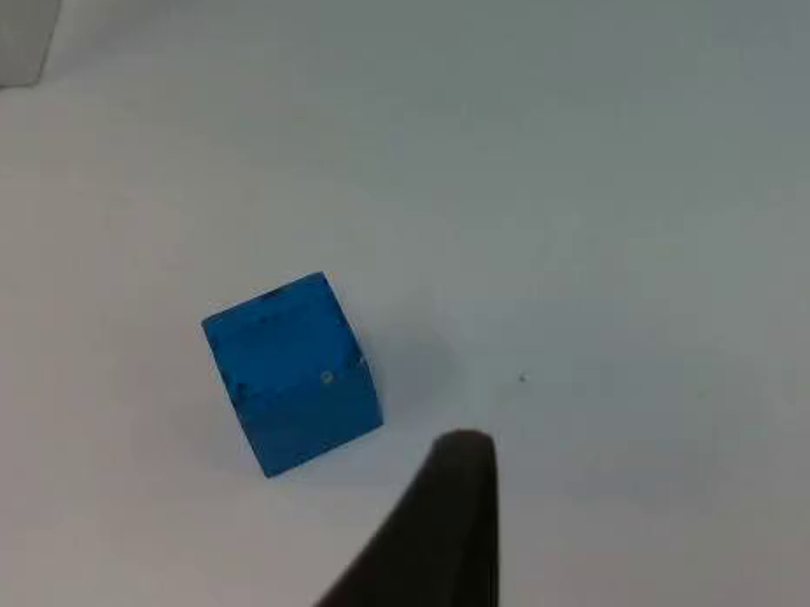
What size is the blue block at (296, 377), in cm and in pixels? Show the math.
Actual size ≈ 6.8 cm
Edges: (261, 293), (327, 449)
Apparent size = √((327 - 261)² + (449 - 293)²) = 169 px
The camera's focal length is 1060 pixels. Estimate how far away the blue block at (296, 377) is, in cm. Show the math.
Depth = focal length × actual size / apparent size = 1060 × 6.8 / 169 = 42.7 cm
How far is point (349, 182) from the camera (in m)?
0.52
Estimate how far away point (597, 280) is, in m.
0.48
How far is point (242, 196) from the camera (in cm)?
52.0
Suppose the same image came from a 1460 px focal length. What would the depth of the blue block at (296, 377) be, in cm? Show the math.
Depth = focal length × actual size / apparent size = 1460 × 6.8 / 169 = 58.7 cm
